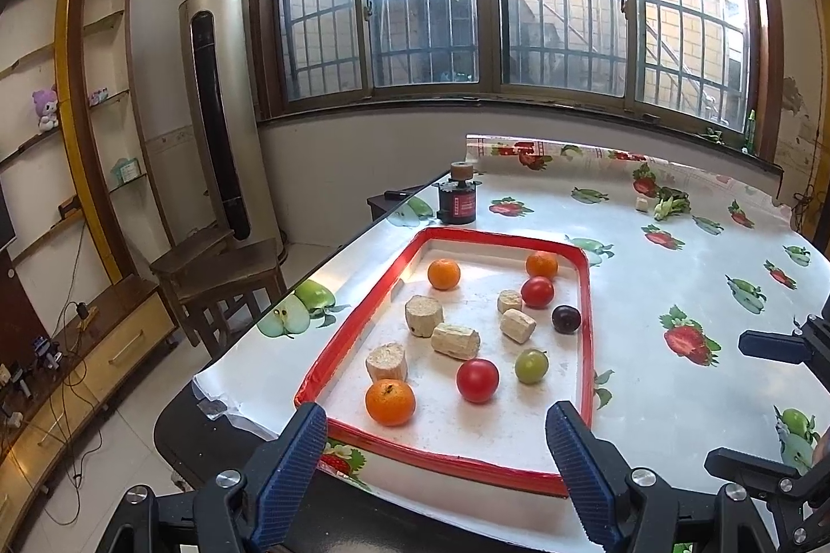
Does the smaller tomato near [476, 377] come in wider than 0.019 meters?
Yes
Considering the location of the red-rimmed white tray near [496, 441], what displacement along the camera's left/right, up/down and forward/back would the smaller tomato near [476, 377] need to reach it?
Right by 0.013 meters, then down by 0.044 meters, then back by 0.017 meters
